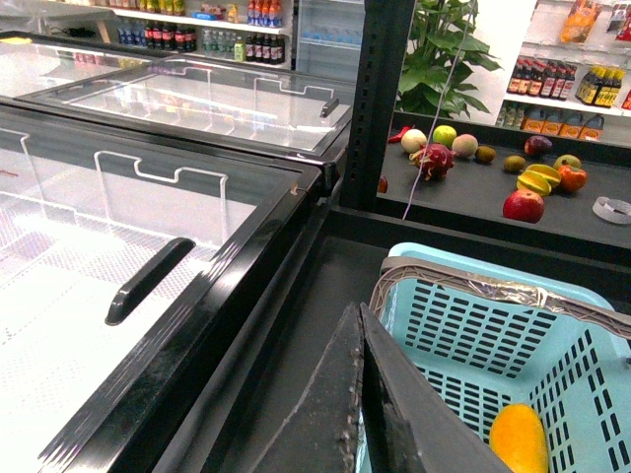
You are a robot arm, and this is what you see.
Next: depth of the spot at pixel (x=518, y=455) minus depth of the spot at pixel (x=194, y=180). around -400 mm
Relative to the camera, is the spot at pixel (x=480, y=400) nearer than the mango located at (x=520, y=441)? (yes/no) no
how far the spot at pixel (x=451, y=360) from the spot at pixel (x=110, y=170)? around 822 mm
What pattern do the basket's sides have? Rows of small slots
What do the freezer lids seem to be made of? Clear glass or plastic
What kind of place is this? It looks like a grocery store, with freezer cases and shelves of bottled drinks.
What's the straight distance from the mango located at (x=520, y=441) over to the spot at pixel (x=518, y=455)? around 18 mm
